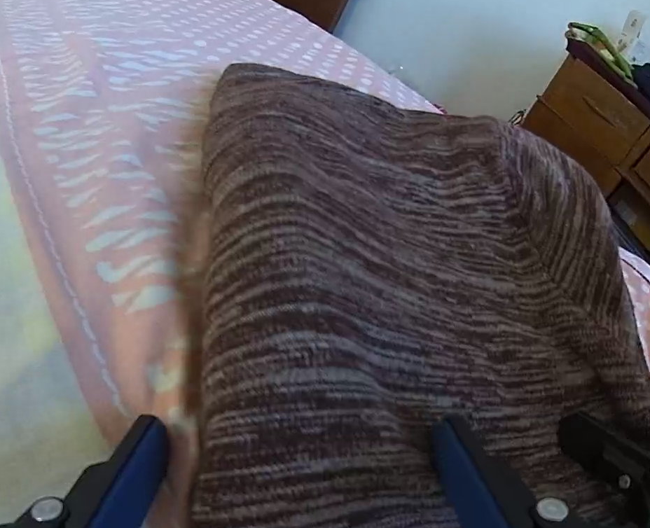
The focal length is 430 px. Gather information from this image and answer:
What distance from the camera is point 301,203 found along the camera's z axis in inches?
5.72

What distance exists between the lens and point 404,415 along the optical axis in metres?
0.12

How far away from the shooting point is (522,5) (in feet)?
4.83

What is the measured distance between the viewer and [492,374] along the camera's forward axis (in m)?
0.15

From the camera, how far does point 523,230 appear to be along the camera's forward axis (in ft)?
0.67

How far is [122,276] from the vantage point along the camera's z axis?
0.466 feet

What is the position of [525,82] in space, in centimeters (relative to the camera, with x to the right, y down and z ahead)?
(86.1, -79.8, 159.4)

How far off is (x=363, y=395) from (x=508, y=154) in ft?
0.55

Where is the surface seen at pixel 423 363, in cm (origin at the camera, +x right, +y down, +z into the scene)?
(3.3, 3.2, 13.9)

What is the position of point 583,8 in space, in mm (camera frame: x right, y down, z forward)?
(1053, -1072, 1291)

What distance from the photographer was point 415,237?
0.18 meters

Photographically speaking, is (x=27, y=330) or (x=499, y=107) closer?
(x=27, y=330)

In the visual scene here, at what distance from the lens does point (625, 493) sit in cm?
12.1

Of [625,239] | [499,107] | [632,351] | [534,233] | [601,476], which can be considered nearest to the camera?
[601,476]

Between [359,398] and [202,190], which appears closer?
[359,398]

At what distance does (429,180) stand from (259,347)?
141 millimetres

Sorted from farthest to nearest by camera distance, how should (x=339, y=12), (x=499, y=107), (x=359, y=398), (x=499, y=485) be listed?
(x=339, y=12), (x=499, y=107), (x=359, y=398), (x=499, y=485)

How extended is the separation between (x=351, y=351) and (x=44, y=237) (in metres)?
0.12

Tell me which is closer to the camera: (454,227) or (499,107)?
(454,227)

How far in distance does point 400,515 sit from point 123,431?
0.08 meters

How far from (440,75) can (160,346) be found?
2.06 m

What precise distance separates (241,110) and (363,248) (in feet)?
0.29

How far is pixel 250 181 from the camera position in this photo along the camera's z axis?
5.86 inches
